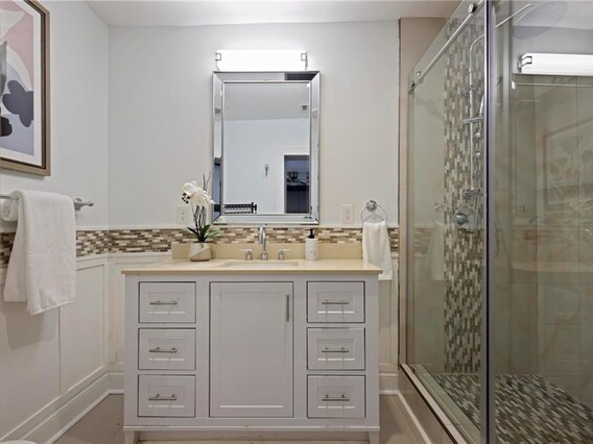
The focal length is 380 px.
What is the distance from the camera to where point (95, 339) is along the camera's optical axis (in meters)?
2.17

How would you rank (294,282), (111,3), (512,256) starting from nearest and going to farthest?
(512,256) < (294,282) < (111,3)

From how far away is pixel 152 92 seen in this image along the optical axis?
90.2 inches

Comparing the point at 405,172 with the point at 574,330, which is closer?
the point at 574,330

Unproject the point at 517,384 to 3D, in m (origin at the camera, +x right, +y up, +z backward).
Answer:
(0.87, -0.64, -1.49)

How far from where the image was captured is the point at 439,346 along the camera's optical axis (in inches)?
73.8

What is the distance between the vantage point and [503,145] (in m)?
1.41

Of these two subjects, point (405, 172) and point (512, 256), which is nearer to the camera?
point (512, 256)

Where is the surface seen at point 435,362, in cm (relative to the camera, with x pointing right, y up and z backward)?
(70, -70, -189)

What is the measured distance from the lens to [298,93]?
2.25 meters

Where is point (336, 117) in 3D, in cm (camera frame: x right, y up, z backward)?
(24, 62, -226)

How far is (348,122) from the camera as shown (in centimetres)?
226

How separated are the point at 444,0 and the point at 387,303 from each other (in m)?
1.75

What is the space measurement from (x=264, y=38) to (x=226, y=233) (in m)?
1.20

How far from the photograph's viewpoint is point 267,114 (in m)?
2.26

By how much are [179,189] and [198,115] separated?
0.46m

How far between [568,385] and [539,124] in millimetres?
1056

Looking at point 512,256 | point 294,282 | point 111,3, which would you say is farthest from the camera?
point 111,3

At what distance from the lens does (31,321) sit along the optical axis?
166 cm

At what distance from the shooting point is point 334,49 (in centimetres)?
226

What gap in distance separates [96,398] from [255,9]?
2371 mm

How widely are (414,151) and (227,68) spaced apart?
1.20 metres
